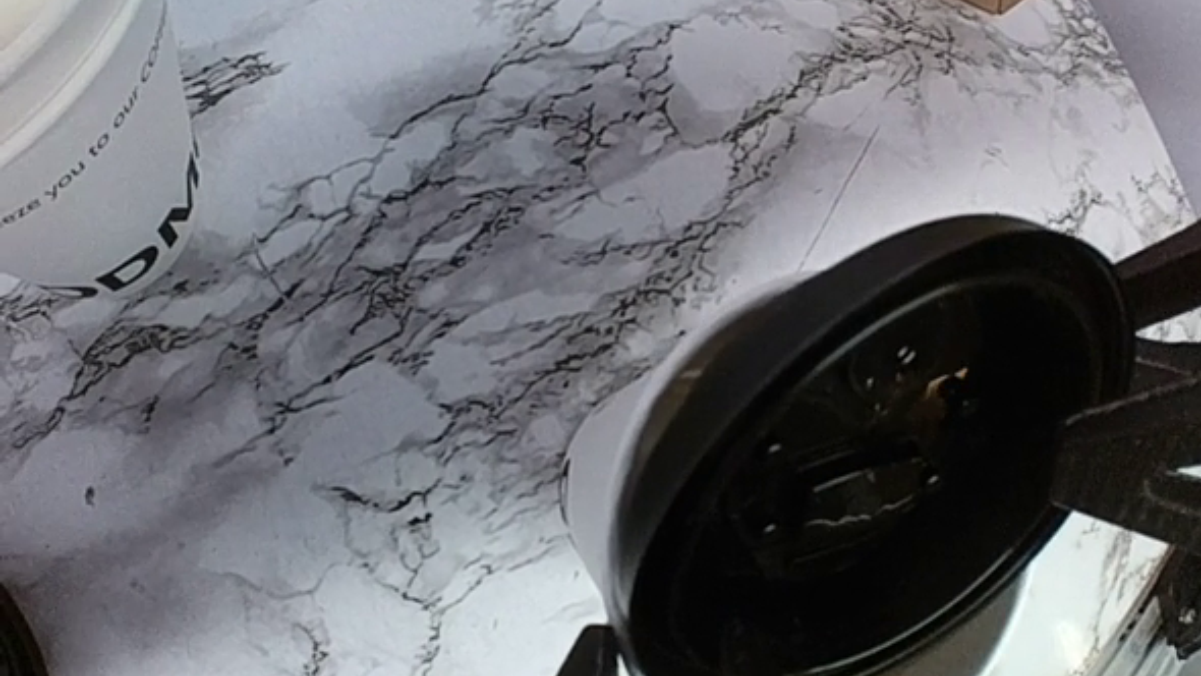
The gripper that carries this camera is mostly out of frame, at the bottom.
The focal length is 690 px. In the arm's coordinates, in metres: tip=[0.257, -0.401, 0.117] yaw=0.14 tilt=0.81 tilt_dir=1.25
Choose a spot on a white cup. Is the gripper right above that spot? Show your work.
White cup: pixel (96, 145)
Going straight down, the gripper lands at: (670, 650)
Error right in the picture ≈ -0.100 m
Error up in the picture ≈ 0.077 m
Picture right, in the arm's axes = (cos(yaw), sin(yaw)) = (cos(0.14), sin(0.14)) = (0.990, 0.140)
Picture up, in the arm's axes = (-sin(yaw), cos(yaw)) = (-0.140, 0.990)
Move = error right · picture right + error up · picture up = -0.100 · (0.990, 0.140) + 0.077 · (-0.140, 0.990) = (-0.110, 0.062) m
Target = tip + move = (0.257, -0.401) + (-0.110, 0.062) = (0.147, -0.339) m
Length of the move = √((-0.110)² + 0.062²) = 0.126 m
Lined up (within 0.02 m)? 0.126 ≥ 0.02, so no
